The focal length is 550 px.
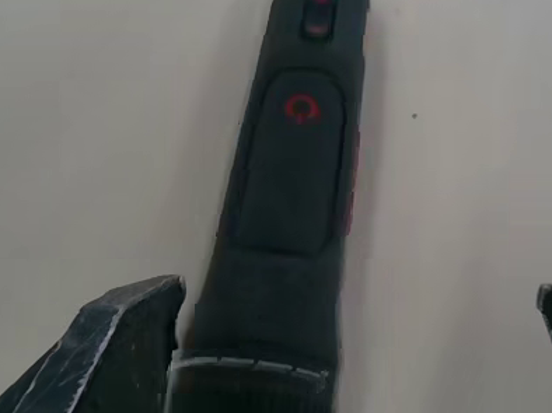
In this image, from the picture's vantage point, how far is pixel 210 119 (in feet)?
0.63

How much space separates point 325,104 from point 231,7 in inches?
3.02

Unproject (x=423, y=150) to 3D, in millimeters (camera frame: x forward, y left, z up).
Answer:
(185, -50, 19)

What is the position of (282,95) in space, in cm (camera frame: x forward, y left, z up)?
(16.6, -0.2, 3.3)

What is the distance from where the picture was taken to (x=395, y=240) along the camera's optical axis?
0.17 meters

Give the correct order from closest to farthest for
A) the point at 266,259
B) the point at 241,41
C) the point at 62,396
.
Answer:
the point at 62,396
the point at 266,259
the point at 241,41

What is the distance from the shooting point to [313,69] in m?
0.17

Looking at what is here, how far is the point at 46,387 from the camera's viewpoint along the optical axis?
65mm

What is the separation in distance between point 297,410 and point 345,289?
0.155 ft

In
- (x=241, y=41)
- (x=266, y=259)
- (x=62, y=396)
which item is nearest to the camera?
(x=62, y=396)

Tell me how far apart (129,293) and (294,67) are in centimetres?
10.3

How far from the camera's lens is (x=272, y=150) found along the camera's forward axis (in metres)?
0.16

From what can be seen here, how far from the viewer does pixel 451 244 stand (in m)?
0.17

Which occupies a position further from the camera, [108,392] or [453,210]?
[453,210]

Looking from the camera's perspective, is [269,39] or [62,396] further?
[269,39]

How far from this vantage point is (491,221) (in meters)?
0.17

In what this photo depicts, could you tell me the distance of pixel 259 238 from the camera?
0.472ft

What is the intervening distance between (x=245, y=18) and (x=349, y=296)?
0.12m

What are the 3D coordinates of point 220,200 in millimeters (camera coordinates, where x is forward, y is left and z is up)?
(178, 17, 2)

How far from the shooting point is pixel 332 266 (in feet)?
0.47

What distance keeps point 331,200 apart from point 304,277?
2.4 cm

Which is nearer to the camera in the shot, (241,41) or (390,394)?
(390,394)
